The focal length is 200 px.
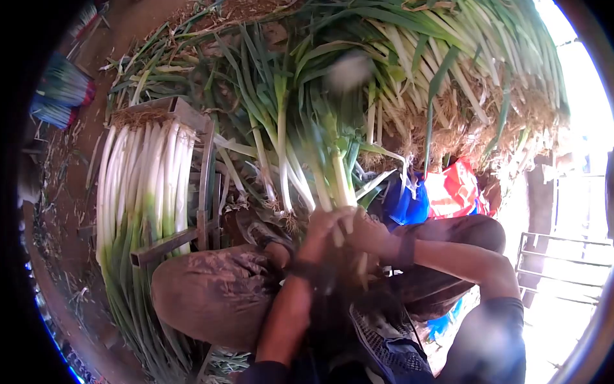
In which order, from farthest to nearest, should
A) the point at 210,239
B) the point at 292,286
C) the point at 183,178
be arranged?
the point at 210,239, the point at 183,178, the point at 292,286

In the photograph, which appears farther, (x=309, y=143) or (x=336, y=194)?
(x=309, y=143)

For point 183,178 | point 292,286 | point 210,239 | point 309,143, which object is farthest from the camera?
point 210,239

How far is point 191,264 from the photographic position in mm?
250

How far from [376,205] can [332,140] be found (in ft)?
1.01

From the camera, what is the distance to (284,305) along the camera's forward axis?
32.0 centimetres

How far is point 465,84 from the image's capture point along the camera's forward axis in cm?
36.0

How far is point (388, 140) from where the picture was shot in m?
0.70

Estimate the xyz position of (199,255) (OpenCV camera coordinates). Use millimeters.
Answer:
(-173, 98, 270)

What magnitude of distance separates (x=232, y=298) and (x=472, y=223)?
1.645ft

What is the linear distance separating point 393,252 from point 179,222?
0.50m

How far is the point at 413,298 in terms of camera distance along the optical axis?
0.33m

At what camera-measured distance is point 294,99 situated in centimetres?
64.0

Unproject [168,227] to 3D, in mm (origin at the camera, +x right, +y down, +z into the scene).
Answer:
(-336, 82, 387)

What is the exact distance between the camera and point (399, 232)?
20.54 inches

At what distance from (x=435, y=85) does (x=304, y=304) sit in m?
0.65

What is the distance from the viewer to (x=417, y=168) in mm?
722

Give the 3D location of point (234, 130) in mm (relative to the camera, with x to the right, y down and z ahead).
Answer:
(-275, -230, 689)

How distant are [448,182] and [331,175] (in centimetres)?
55.1

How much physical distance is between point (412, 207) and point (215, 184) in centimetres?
69.9

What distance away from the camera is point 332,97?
2.046ft

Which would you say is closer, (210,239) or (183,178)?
(183,178)

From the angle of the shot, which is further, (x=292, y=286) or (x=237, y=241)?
(x=237, y=241)
